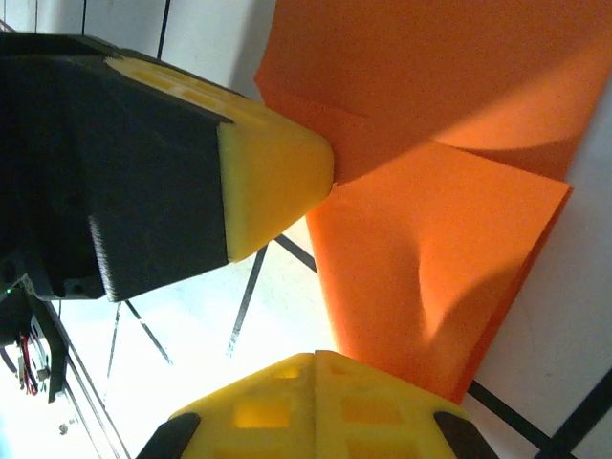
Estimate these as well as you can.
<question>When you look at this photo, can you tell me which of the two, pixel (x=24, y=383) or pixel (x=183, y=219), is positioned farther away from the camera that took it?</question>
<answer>pixel (x=24, y=383)</answer>
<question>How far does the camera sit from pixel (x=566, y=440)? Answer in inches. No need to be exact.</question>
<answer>roughly 3 in</answer>
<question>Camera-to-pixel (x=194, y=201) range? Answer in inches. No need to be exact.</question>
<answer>roughly 3 in</answer>
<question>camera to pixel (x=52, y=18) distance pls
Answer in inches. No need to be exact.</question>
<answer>roughly 11 in</answer>
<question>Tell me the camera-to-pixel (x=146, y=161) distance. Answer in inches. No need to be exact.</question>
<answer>roughly 3 in</answer>
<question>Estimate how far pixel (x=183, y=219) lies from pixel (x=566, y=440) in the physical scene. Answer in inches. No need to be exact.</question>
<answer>roughly 4 in</answer>
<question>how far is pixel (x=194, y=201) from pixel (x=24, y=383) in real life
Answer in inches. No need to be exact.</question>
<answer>roughly 16 in</answer>
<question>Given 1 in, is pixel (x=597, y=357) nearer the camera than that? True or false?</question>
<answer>false</answer>
